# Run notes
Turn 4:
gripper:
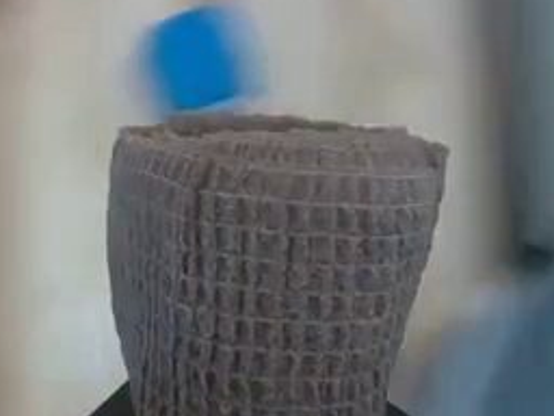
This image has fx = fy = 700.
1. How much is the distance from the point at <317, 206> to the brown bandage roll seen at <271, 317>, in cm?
1.2 cm
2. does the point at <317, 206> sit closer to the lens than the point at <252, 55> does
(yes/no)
Yes
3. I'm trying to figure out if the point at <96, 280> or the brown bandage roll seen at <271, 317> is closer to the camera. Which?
The brown bandage roll seen at <271, 317>
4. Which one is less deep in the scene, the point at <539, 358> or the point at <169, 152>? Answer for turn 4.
The point at <169, 152>
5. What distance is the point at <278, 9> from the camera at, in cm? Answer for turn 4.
48.4 cm
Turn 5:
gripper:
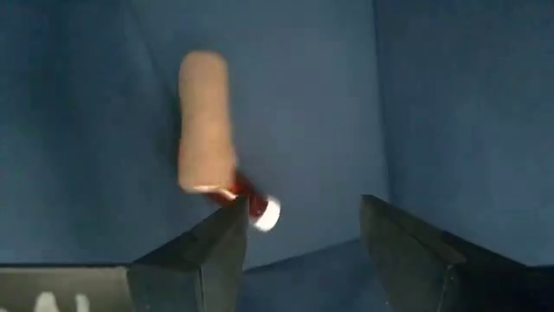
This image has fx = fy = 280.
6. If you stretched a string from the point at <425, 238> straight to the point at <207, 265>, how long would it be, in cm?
5.3 cm
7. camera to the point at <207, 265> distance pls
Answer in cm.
6.2 cm
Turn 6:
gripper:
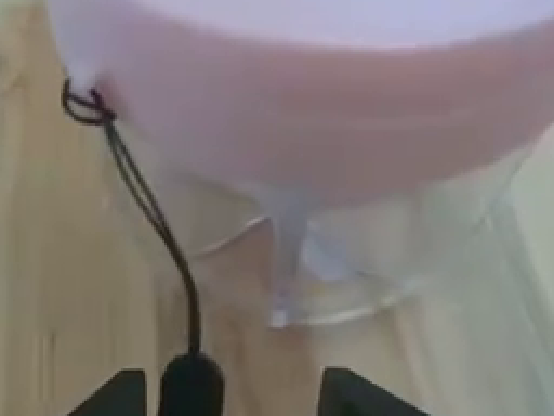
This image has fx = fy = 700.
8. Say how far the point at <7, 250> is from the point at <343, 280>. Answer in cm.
8.1 cm
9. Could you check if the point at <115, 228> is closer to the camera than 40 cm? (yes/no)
Yes
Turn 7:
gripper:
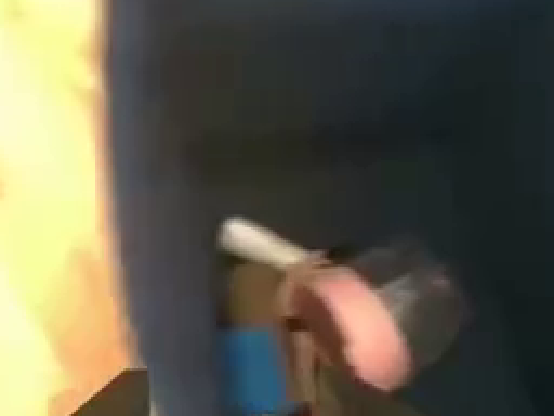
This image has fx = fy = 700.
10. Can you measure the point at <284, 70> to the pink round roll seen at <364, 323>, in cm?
16.3 cm
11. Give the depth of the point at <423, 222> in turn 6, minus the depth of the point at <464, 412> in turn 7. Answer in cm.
-32.3 cm
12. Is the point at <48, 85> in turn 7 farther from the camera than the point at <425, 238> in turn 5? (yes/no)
Yes
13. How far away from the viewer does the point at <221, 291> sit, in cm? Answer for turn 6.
16.3 cm
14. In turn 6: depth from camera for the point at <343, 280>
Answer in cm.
16.8 cm
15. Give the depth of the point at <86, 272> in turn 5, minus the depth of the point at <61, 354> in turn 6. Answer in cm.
-11.5 cm
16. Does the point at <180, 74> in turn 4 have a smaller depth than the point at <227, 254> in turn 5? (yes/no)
No
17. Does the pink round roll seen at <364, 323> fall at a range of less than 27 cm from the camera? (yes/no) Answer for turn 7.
No
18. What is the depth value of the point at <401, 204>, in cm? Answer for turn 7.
56.7 cm
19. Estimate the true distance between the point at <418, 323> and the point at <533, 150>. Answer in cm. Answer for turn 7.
13.9 cm
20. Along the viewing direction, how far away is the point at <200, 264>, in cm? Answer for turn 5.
5.8 cm
